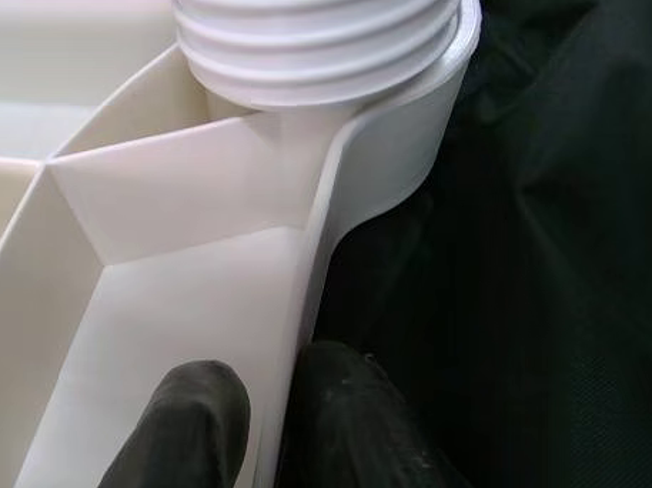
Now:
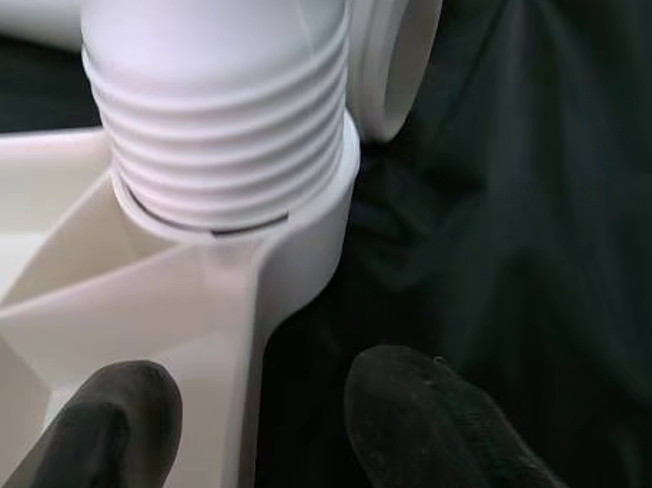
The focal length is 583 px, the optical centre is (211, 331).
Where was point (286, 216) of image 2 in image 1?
moved
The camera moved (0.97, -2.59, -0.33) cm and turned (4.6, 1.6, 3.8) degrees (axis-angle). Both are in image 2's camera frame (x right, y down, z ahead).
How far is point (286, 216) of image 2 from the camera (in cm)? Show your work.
Same point in image 1: it moved, so can't triangulate
Depth ≈ 12.8 cm
